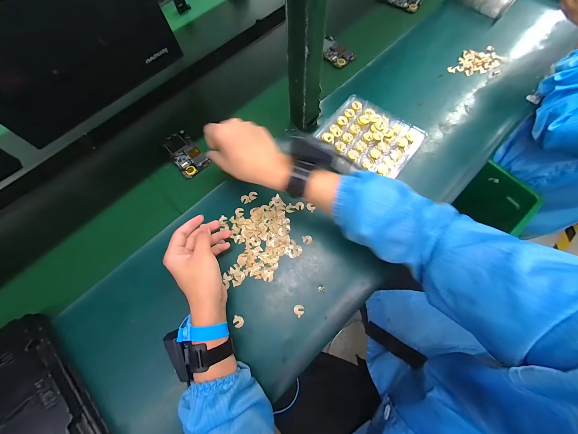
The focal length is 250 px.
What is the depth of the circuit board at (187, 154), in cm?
57.3
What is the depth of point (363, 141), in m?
0.491
